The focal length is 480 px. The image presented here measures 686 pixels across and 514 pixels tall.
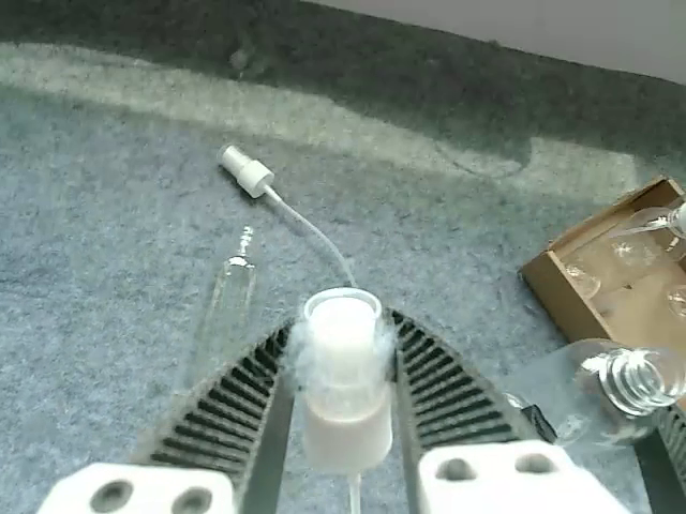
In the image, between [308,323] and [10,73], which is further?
[10,73]

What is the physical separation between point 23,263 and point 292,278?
0.568 feet

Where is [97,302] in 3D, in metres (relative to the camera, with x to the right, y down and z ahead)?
(-0.158, 0.031, 0.313)

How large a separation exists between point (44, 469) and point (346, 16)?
42.4 cm

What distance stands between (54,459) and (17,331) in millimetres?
81

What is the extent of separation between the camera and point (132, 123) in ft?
1.205

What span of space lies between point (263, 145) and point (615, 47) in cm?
36.2

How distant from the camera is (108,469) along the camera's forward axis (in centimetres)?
7.6

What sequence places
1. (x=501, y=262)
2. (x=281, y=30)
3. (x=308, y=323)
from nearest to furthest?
1. (x=308, y=323)
2. (x=501, y=262)
3. (x=281, y=30)

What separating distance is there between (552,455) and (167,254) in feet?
0.989

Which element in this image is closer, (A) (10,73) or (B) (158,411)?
(B) (158,411)

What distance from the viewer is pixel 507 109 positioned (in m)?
0.453

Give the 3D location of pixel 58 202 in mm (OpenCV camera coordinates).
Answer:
(-195, -36, 333)

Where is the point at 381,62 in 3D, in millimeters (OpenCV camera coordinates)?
(35, -175, 442)

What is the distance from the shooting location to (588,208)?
0.431m

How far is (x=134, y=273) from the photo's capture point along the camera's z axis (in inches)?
12.81

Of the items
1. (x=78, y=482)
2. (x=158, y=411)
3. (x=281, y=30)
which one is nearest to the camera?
(x=78, y=482)

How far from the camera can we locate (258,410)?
0.319 feet

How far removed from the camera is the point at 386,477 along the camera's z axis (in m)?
0.309

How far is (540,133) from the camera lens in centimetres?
45.2

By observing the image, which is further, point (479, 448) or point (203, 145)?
point (203, 145)

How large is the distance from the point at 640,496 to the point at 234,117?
1.347 ft

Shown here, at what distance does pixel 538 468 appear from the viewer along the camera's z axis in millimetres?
78
